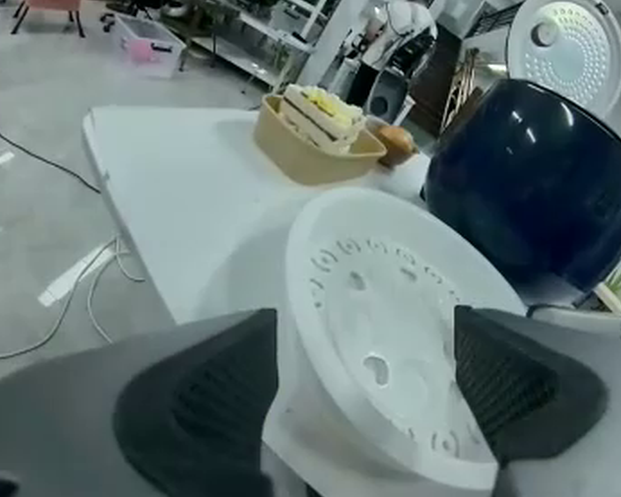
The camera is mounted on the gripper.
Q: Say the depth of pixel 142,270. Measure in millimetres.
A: The camera sees pixel 142,270 at a depth of 142mm.
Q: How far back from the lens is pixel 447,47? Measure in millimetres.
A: Looking through the camera, pixel 447,47 is about 4633mm away.
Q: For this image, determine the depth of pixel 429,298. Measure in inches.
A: Pixel 429,298 appears at a camera distance of 6.5in.
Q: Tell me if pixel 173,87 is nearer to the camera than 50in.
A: no
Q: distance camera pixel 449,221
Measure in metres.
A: Pixel 449,221 is at a depth of 0.270m.
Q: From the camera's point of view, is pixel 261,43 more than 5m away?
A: no
